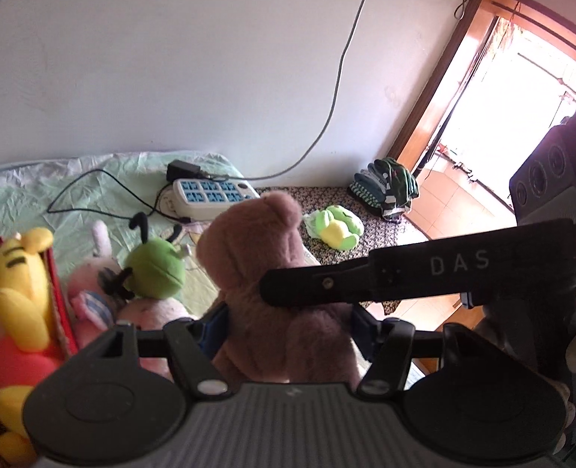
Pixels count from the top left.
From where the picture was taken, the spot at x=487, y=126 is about 165.5 cm away.
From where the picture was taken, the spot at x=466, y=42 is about 96.9 cm away.
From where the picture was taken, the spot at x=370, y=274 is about 10.5 cm away.
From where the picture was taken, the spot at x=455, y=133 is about 182.0 cm away.
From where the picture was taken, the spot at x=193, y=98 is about 59.4 cm away.
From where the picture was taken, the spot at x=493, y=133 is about 164.9 cm away.
